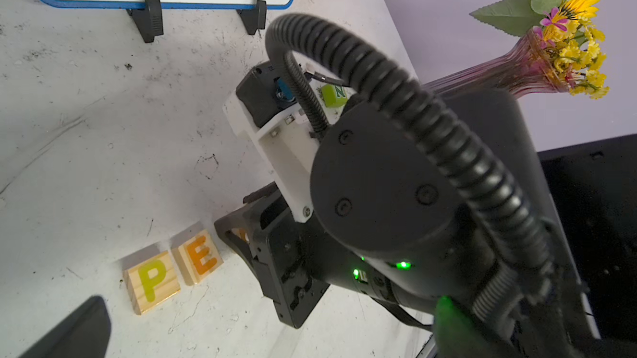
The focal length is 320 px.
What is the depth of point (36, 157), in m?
0.22
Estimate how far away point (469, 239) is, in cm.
9.6
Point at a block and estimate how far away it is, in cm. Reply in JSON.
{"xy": [150, 279], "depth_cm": 22.5}
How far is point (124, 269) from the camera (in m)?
0.23
